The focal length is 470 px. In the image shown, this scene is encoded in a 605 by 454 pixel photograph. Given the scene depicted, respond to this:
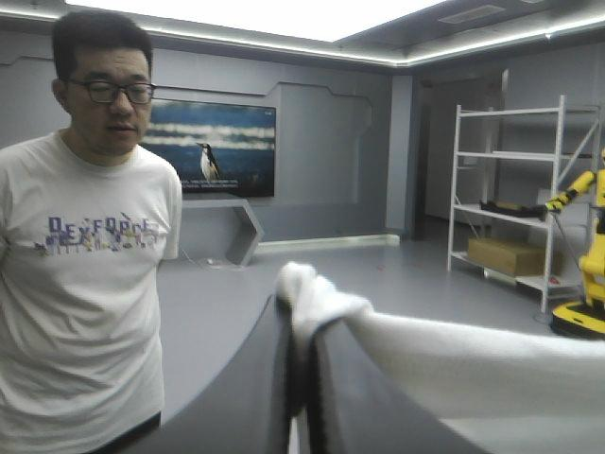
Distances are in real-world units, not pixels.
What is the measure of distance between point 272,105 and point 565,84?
259.8 cm

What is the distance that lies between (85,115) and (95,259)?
24.2cm

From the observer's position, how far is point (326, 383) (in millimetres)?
77

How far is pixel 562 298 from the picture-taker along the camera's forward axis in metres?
3.965

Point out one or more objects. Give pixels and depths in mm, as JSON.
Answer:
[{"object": "T-shirt", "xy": [317, 293], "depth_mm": 112}]

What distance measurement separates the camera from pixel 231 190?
4.314 meters

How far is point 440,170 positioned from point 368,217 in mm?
1011

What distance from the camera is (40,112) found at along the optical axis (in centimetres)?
381.7

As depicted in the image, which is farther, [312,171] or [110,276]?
[312,171]

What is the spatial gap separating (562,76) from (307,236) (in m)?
2.752

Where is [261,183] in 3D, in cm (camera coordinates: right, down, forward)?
(-35.6, -18.9, 445.1)

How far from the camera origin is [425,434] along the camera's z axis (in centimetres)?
6.2

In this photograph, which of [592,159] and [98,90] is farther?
[592,159]

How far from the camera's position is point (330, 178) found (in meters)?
4.893

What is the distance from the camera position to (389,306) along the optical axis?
3.676 metres

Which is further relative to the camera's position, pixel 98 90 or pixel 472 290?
pixel 472 290

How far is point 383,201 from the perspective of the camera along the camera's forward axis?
5245mm

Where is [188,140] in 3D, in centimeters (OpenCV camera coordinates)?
(-95.9, -55.2, 407.9)
